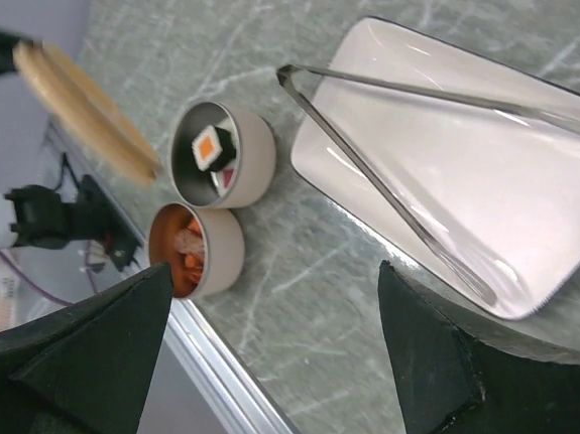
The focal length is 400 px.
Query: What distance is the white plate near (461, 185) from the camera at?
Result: 31.5 cm
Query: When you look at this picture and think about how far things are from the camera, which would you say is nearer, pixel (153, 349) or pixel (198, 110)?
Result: Pixel (153, 349)
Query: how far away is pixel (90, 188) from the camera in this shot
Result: 69.1 cm
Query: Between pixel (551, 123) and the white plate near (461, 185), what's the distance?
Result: 7.3 cm
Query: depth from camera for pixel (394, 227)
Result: 33.3 cm
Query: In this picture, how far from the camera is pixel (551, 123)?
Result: 27.4 cm
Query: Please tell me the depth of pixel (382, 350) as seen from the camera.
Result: 37.1 cm
